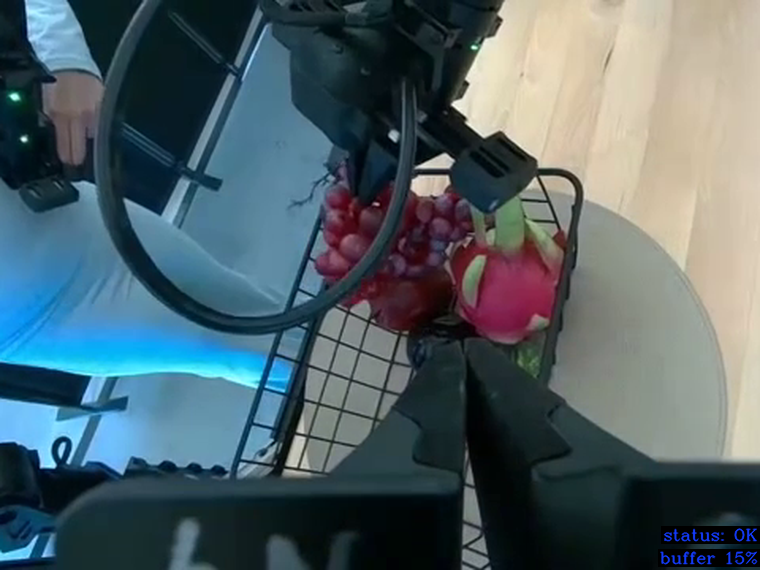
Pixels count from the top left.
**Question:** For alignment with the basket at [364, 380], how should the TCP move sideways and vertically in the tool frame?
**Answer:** 5.5 cm left and 21.3 cm down should do it.

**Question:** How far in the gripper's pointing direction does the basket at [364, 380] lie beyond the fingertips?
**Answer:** 34.6 cm from the fingertips.

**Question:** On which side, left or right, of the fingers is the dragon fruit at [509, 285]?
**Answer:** Pretty sure it's right.

